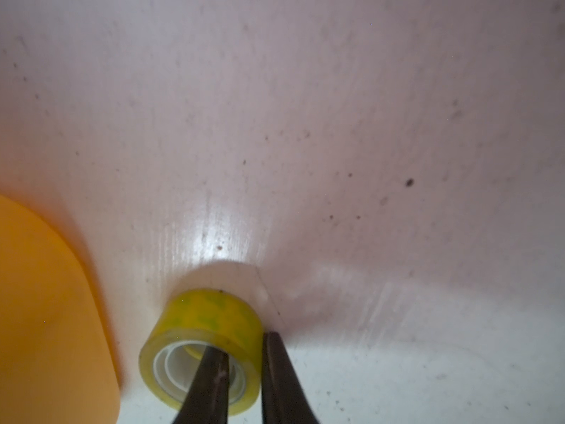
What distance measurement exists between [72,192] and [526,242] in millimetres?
140

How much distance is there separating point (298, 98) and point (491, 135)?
0.152 feet

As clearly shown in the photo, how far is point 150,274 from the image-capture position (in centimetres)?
8.8

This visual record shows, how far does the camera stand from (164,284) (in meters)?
0.09

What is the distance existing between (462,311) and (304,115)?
0.08 meters

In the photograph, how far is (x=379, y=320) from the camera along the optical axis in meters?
0.09

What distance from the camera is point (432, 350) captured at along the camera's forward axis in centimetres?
9.2

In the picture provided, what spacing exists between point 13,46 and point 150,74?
41 millimetres

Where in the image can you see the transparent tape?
(212, 316)

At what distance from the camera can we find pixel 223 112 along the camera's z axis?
0.207ft

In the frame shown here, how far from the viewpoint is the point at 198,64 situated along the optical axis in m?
0.06

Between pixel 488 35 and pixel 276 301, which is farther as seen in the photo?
pixel 276 301

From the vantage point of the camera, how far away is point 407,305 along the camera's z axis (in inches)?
3.34

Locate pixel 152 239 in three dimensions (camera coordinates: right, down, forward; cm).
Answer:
(-4.8, 0.9, 8.1)

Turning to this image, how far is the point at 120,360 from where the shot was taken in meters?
0.11

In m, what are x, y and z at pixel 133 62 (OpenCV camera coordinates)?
(-0.040, -0.037, 0.058)

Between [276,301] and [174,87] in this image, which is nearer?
[174,87]
